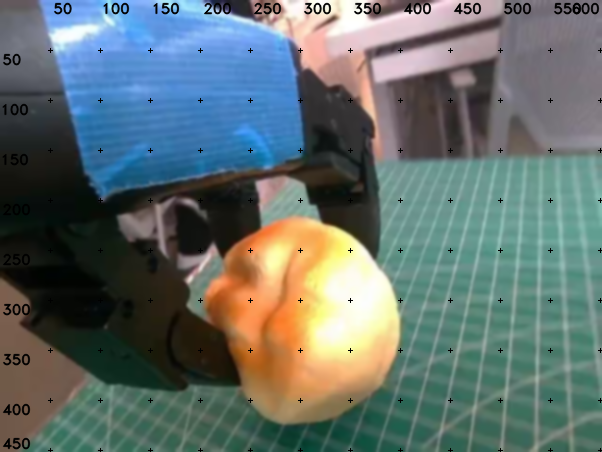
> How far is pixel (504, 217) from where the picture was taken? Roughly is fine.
22 centimetres
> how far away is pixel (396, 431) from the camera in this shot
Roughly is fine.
14 centimetres
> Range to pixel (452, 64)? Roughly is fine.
90 centimetres
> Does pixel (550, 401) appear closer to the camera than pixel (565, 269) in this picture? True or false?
true
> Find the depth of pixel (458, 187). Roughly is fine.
26 centimetres
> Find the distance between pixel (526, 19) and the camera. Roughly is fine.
59 centimetres
